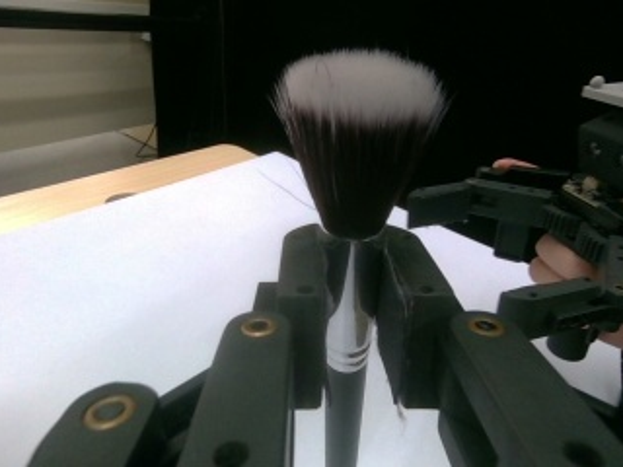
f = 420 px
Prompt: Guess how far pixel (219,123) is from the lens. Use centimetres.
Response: 153.2cm.

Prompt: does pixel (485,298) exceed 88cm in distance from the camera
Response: No.

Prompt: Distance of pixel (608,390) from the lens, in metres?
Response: 0.345m.

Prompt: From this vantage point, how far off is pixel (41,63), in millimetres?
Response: 1364mm.

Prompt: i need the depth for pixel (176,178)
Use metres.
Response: 0.569m.

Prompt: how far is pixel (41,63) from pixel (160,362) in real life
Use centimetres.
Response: 147.8cm.

